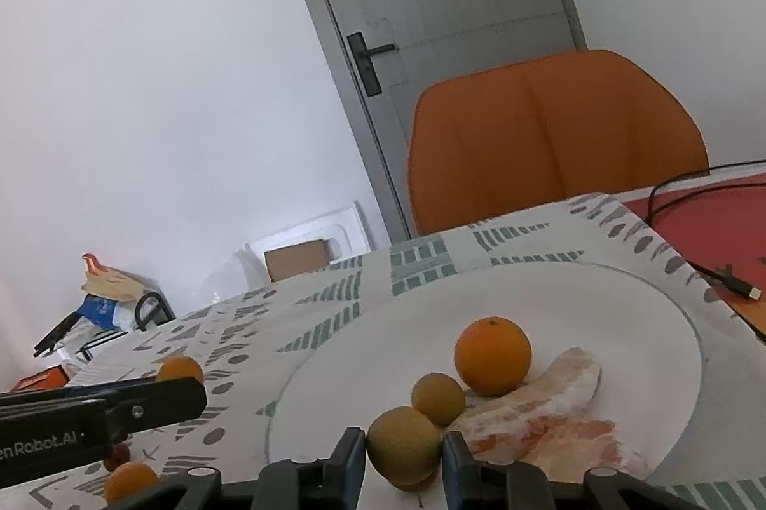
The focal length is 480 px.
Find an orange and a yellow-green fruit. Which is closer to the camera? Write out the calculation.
Orange: at (493, 346), depth ~ 23.1 cm
Yellow-green fruit: at (405, 438), depth ~ 13.1 cm
Compare the depths: 13.1 < 23.1
Closer to the camera: yellow-green fruit
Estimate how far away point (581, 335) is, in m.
0.24
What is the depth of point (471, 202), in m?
0.67
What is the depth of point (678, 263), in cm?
27.0
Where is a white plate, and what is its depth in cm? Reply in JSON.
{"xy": [645, 346], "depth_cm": 20.3}
